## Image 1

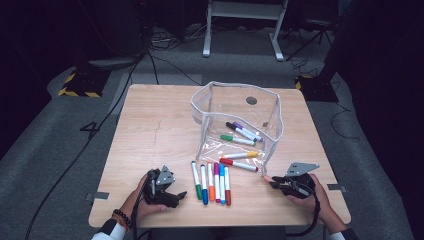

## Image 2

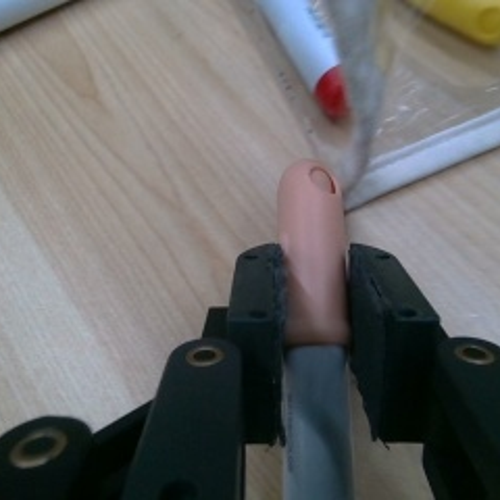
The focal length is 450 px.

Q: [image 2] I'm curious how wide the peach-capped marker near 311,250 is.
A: 1.3 cm
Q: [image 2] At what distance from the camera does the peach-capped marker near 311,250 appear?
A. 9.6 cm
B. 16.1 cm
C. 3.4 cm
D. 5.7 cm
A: A
